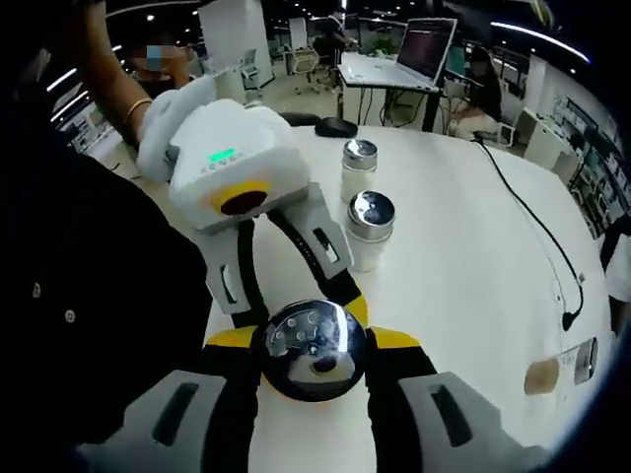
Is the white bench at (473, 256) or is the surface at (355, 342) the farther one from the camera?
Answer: white bench at (473, 256)
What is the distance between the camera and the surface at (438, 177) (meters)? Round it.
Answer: 0.33
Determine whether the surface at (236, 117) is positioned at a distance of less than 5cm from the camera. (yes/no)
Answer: no
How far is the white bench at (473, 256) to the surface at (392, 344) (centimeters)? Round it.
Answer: 25
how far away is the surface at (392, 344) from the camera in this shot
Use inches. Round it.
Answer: 3
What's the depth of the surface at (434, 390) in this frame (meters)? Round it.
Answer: 0.04
